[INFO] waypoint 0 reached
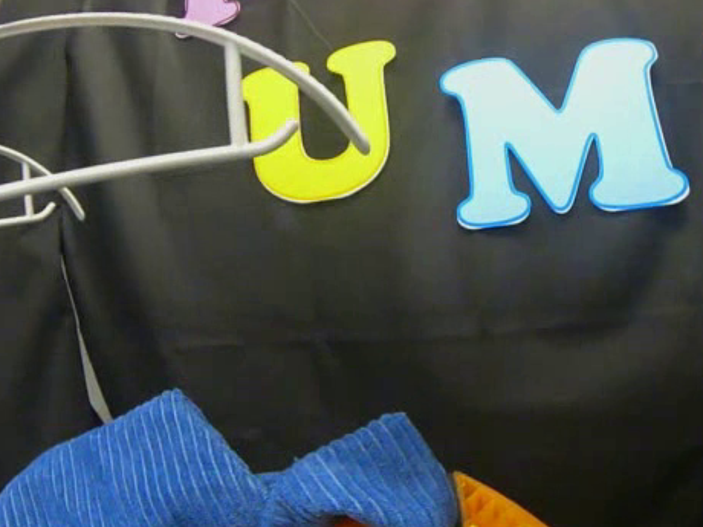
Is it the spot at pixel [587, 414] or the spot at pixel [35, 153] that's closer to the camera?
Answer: the spot at pixel [587, 414]
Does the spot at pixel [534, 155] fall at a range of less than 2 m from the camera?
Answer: yes
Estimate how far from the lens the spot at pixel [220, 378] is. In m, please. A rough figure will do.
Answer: 0.83 m
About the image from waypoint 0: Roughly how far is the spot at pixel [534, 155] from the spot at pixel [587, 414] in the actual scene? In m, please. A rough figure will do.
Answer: 0.44 m
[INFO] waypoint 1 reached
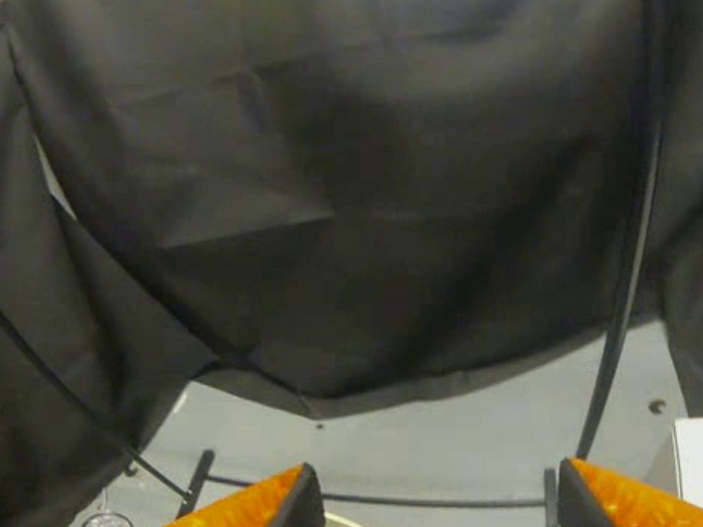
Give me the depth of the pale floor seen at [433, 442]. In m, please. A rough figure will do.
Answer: 1.09 m
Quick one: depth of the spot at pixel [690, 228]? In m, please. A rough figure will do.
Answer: 0.89 m
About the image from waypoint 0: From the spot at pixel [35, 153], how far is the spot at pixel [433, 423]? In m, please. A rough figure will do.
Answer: 1.04 m
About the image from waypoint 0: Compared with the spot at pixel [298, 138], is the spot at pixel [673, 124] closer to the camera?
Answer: yes
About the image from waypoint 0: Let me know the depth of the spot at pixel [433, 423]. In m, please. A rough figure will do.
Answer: 0.71 m
